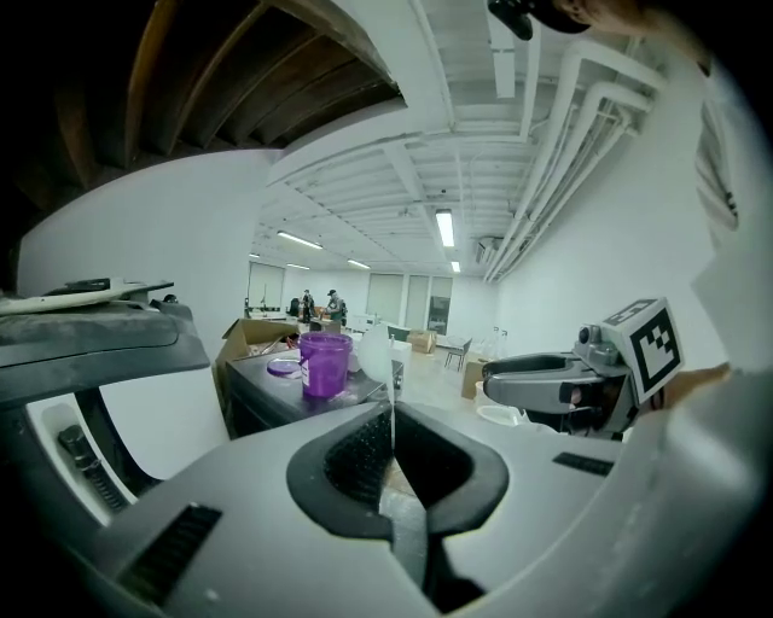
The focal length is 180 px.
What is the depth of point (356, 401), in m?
0.495
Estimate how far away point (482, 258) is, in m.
3.629
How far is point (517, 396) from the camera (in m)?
0.131
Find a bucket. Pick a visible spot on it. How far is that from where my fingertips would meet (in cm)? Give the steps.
Where the fingertips would meet: pixel (401, 395), depth ≈ 11.0 cm
Bucket: pixel (323, 350), depth ≈ 47.2 cm
Forward = object depth - fingertip depth = 47.2 - 11.0 = 36.2 cm
Right of the fingertips ≈ -18.7 cm
Down from the fingertips ≈ 5.4 cm
Straight-line distance = √(forward² + right² + down²) = √(36.2² + (-18.7)² + 5.4²) = 41.1 cm
